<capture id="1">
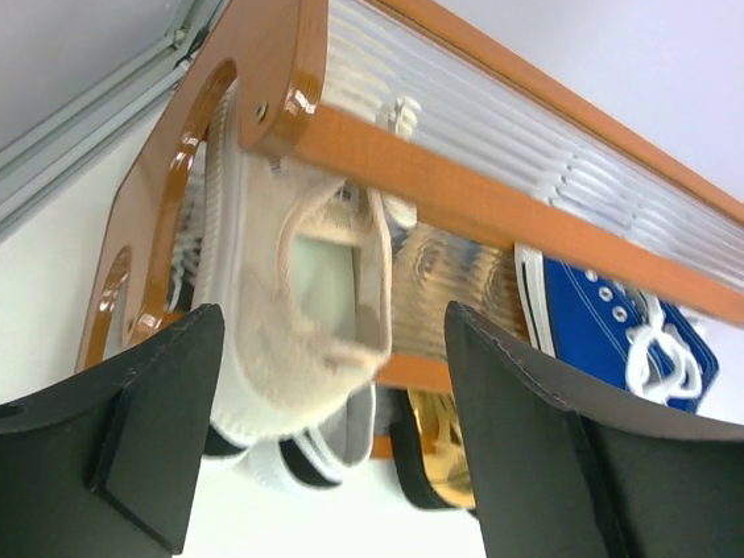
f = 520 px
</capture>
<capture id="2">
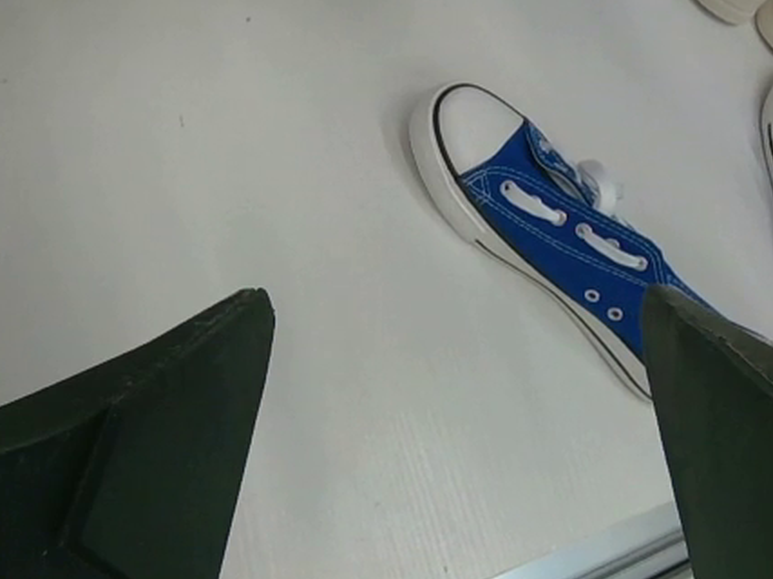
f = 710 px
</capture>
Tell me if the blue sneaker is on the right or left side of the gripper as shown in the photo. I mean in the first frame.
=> Right.
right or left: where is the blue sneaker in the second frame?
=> Right.
